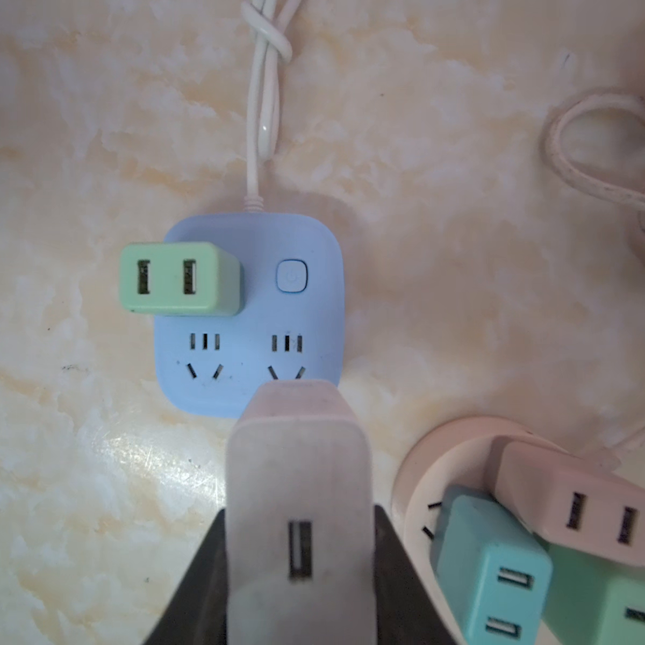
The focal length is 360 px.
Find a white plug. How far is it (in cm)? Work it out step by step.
Location: (299, 464)
Edges: (225, 515), (372, 511)
Size in pixels = √((372 - 225)² + (515 - 511)²) = 147 px
True size ≈ 3.1 cm
Depth = focal length × true size / size in pixels = 360 × 3.1 / 147 = 7.6 cm
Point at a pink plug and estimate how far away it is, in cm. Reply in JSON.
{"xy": [578, 503], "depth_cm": 13.2}
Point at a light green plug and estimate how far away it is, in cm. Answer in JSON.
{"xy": [176, 280], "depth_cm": 13.9}
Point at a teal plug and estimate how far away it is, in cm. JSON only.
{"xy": [488, 563], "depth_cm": 13.3}
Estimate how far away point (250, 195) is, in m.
0.200
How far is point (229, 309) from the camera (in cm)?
16.2
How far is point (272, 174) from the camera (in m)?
0.211
